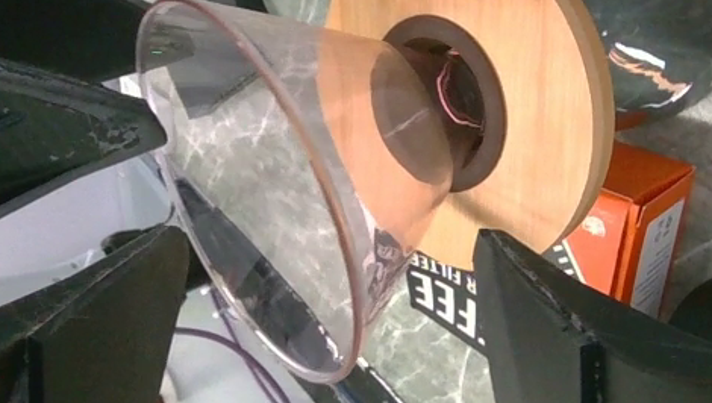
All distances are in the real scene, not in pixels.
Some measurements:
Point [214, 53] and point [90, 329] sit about 10.8 cm from each other.
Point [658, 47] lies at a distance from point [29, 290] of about 51.6 cm.
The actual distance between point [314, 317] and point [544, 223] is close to 7.5 cm.
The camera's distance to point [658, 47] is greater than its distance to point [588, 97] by 12.4 cm.
